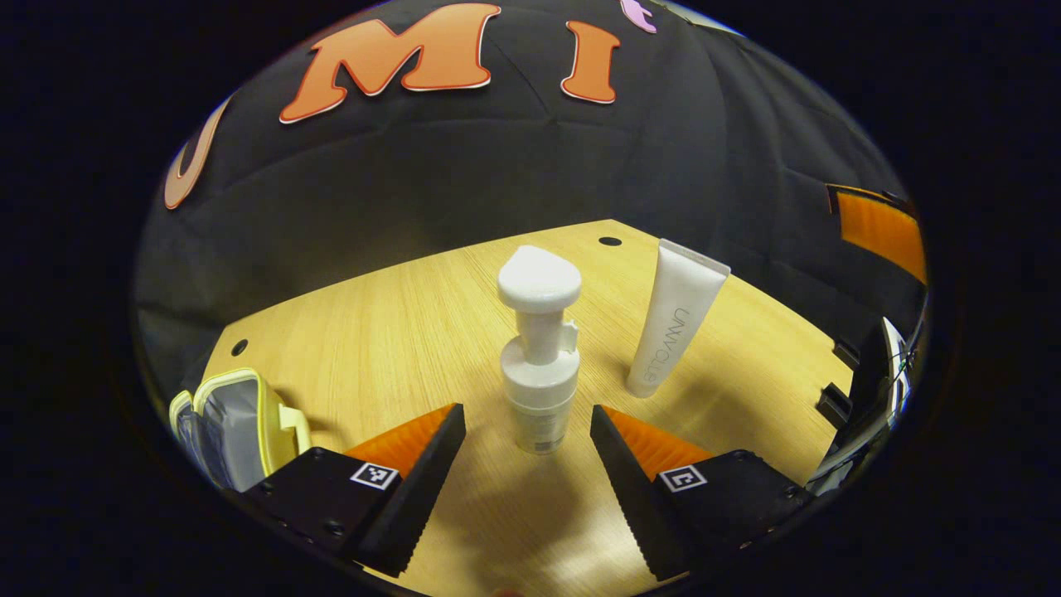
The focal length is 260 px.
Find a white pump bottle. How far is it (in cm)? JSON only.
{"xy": [540, 279], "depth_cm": 9.3}
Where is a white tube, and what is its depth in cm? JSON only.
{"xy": [690, 274], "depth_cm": 14.2}
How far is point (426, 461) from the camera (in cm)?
8.2
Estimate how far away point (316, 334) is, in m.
0.319
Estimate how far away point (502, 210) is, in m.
0.568
